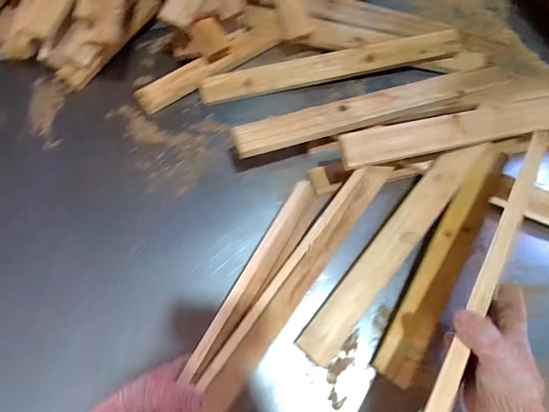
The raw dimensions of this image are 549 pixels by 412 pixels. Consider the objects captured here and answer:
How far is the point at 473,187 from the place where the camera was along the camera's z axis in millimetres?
565

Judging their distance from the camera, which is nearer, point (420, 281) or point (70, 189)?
point (420, 281)

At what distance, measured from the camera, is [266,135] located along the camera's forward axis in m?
0.544

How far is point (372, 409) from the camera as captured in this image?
0.481 meters

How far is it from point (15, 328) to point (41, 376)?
0.084 meters

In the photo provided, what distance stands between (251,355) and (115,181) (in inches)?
14.74

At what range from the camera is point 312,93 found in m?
0.699

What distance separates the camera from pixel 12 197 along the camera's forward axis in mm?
601

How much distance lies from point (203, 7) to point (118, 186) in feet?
1.143

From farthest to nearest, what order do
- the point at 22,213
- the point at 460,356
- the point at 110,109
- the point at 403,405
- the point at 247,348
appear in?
1. the point at 110,109
2. the point at 22,213
3. the point at 403,405
4. the point at 247,348
5. the point at 460,356

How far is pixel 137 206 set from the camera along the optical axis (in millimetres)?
600

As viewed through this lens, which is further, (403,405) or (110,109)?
(110,109)

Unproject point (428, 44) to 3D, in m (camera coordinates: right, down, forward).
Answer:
(0.297, -0.311, 0.697)

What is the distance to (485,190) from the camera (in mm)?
567

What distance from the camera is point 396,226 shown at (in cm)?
54.4

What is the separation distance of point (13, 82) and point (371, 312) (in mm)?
784

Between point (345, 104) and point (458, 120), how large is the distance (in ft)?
0.563

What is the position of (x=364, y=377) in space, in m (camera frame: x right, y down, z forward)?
(0.124, 0.238, 0.499)

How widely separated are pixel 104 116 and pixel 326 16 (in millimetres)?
464

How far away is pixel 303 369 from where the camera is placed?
49.9 cm

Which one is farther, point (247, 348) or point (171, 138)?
point (171, 138)

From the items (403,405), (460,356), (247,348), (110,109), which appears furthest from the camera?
(110,109)

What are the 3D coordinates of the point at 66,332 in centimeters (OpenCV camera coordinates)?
(-29.6, 17.9, 51.2)
